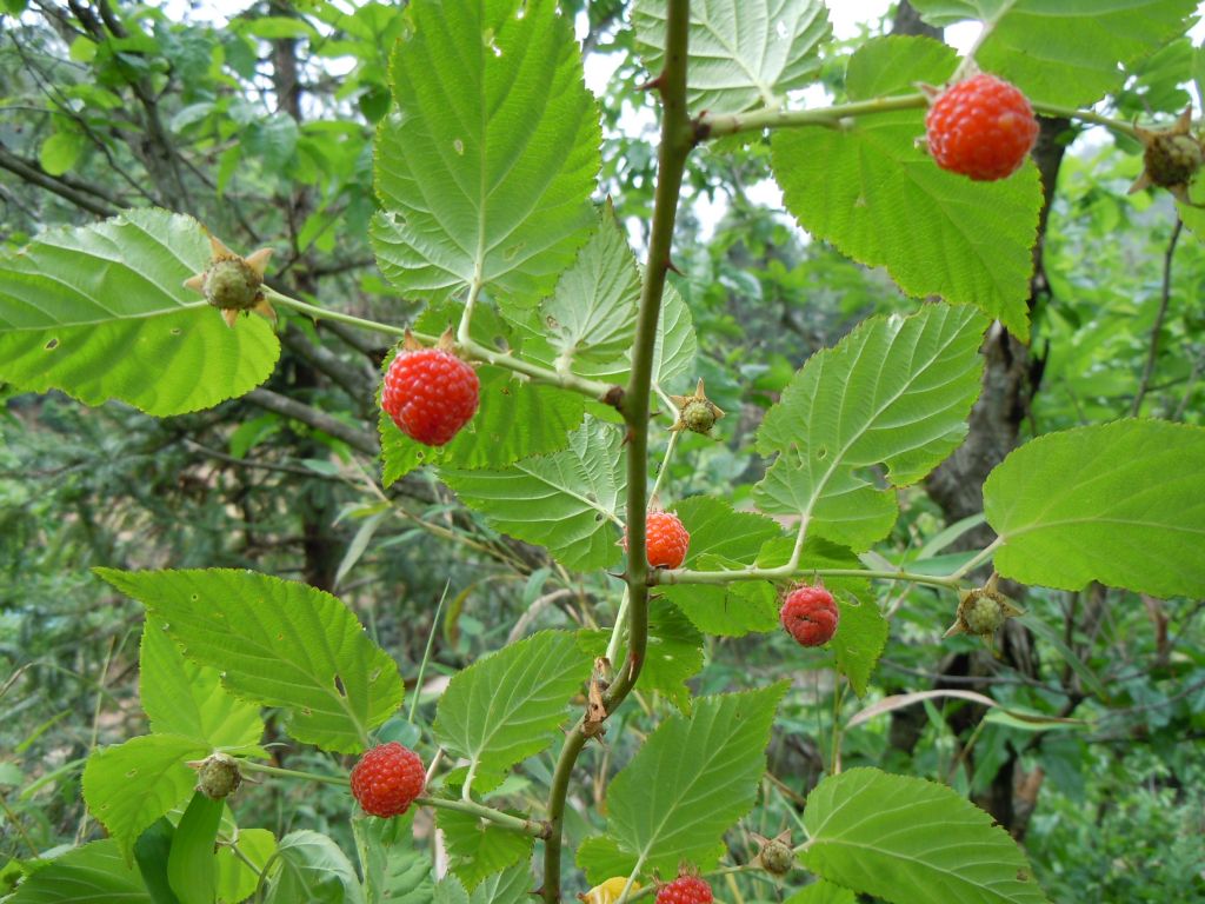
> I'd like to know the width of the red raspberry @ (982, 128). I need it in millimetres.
Side to side, the width of the red raspberry @ (982, 128) is about 13 mm.
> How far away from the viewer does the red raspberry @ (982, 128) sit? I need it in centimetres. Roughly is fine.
Measured from the camera, the red raspberry @ (982, 128) is 12 cm away.
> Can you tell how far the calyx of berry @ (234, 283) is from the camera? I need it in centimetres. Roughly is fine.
The range from the camera to the calyx of berry @ (234, 283) is 15 cm.
